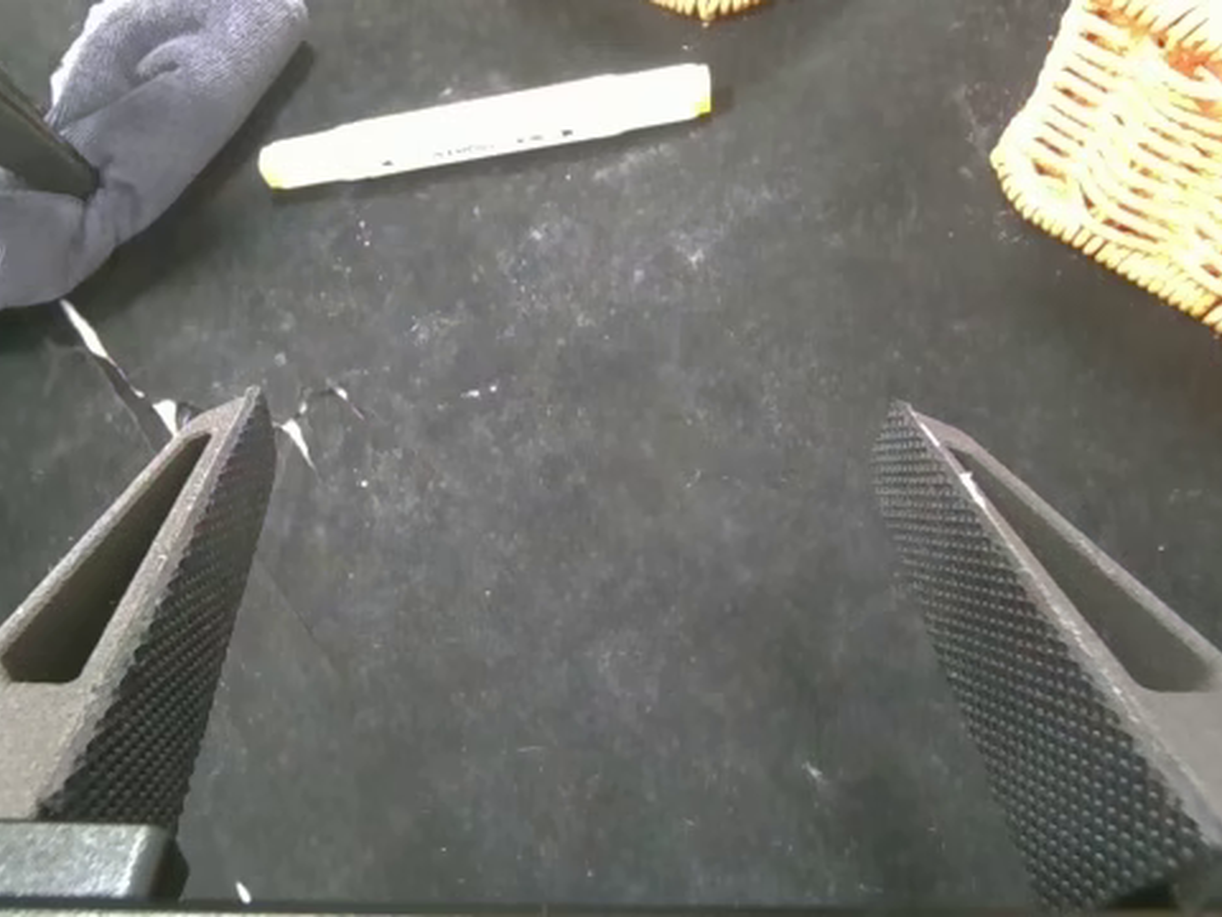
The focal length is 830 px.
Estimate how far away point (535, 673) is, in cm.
20.7
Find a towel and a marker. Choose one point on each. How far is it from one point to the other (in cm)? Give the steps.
Towel: pixel (156, 123), depth ~ 29.4 cm
Marker: pixel (477, 128), depth ~ 27.1 cm
Gap in the image plane ~ 11.6 cm
Depth gap = 29.4 - 27.1 = 2.3 cm
Straight-line distance = sqrt(gap in the image plane**2 + depth gap**2) = sqrt(11.6**2 + 2.3**2) = 11.8 cm
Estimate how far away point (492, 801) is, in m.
0.20
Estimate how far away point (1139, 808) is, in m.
0.07
